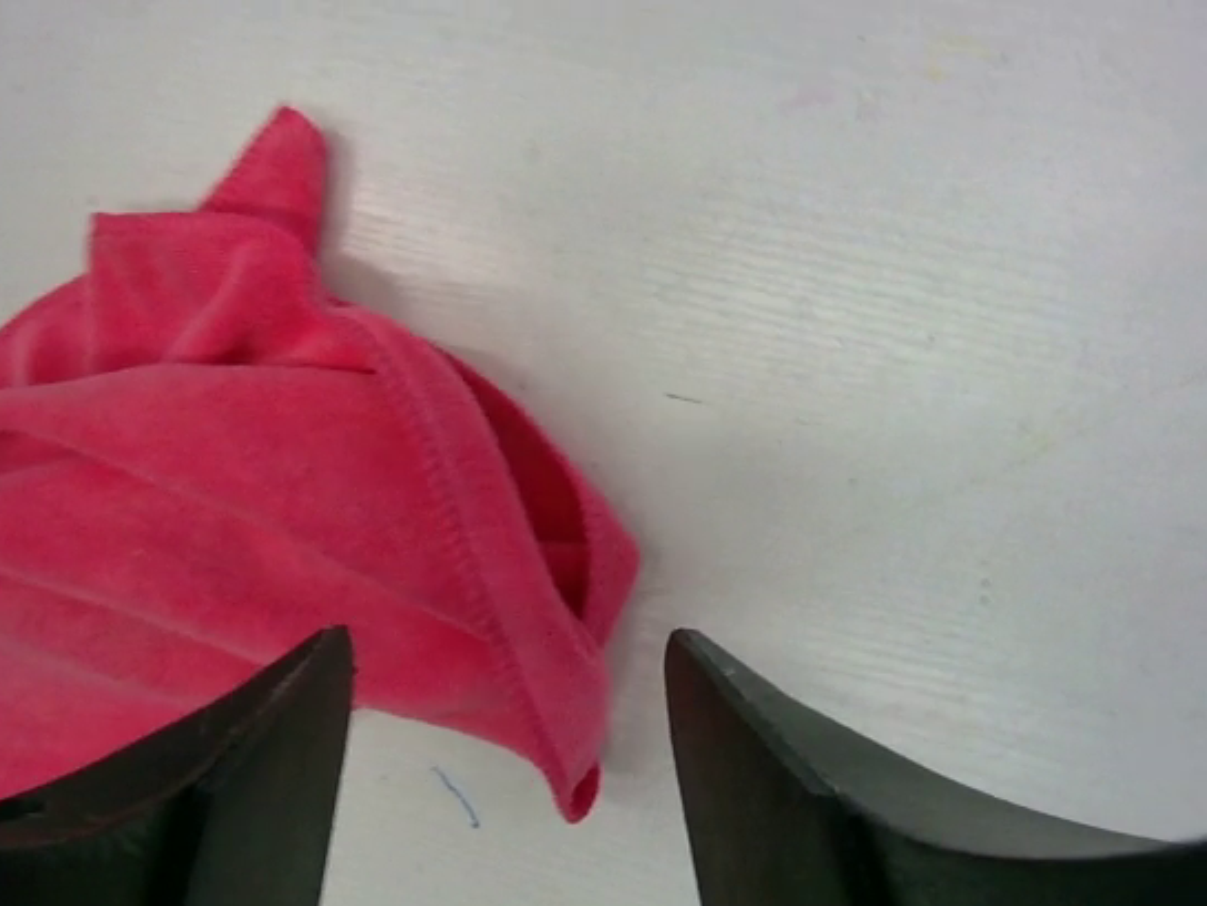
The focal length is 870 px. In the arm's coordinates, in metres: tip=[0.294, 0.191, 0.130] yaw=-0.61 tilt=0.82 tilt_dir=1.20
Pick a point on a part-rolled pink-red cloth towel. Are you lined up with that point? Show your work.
Part-rolled pink-red cloth towel: at (200, 464)
Spot straight below the gripper: (595, 582)
Offset right in the picture ≈ -0.096 m
Offset up in the picture ≈ 0.033 m
Picture right, in the arm's axes = (cos(yaw), sin(yaw)) = (cos(-0.61), sin(-0.61)) = (0.820, -0.573)
Picture up, in the arm's axes = (-sin(yaw), cos(yaw)) = (0.573, 0.820)
Move = offset right * picture right + offset up * picture up = -0.096 * (0.820, -0.573) + 0.033 * (0.573, 0.820) = (-0.060, 0.082) m
Target = tip + move = (0.294, 0.191) + (-0.060, 0.082) = (0.234, 0.273) m
Distance to move = sqrt((-0.060)^2 + 0.082^2) = 0.102 m
Lined up (within 0.02 m)? 0.102 >= 0.02, so no
